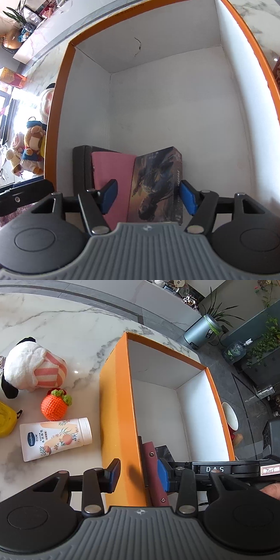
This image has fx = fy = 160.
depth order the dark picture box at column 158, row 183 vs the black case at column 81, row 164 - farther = The black case.
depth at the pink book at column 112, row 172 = 161 millimetres.
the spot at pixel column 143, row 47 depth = 223 millimetres.
